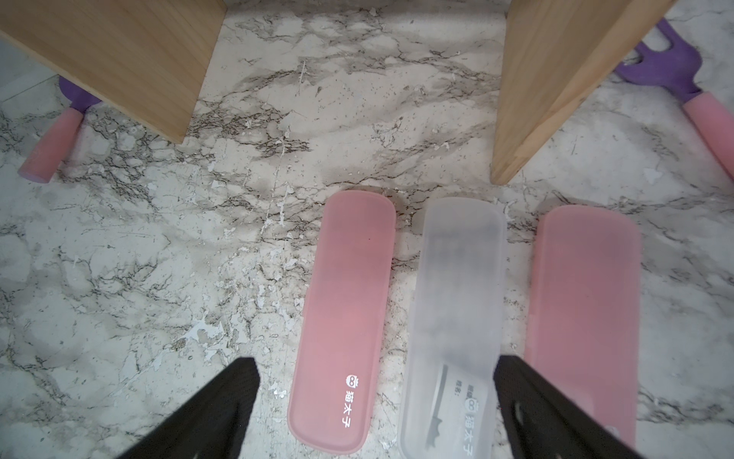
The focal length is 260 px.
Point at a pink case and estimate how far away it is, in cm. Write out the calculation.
Pixel: (335, 378)
Edges: (304, 315), (382, 327)
Span in the image = √((382 − 304)² + (327 − 315)²) = 79 px
Physical span ≈ 7.6 cm
Depth = focal length × physical span ÷ span in the image = 260 × 7.6 ÷ 79 = 25.0 cm
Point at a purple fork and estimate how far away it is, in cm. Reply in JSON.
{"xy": [669, 67], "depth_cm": 24.9}
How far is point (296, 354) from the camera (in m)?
0.256
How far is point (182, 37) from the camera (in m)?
0.307
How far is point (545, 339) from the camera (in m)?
0.215
